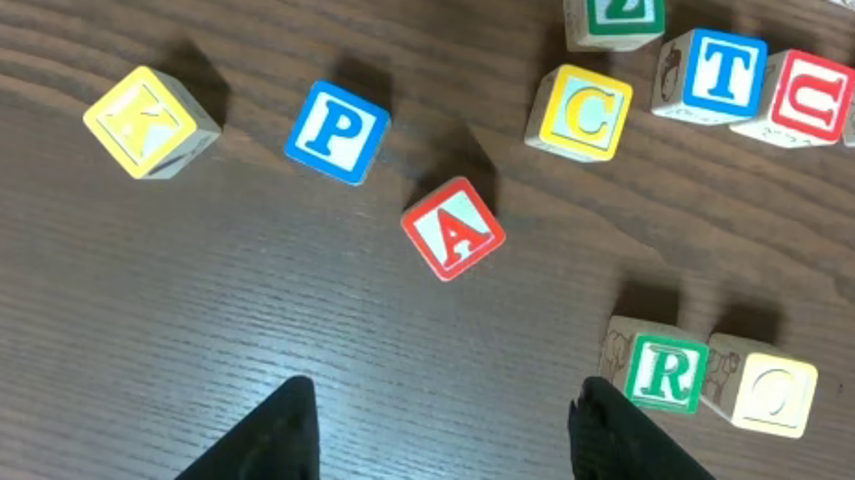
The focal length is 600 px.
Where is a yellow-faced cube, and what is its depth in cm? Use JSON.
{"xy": [758, 384], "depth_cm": 23.1}
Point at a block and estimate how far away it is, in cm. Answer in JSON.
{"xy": [150, 124], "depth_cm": 21.4}
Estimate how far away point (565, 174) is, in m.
0.255
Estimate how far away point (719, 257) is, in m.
0.260
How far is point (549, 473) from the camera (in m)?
0.259
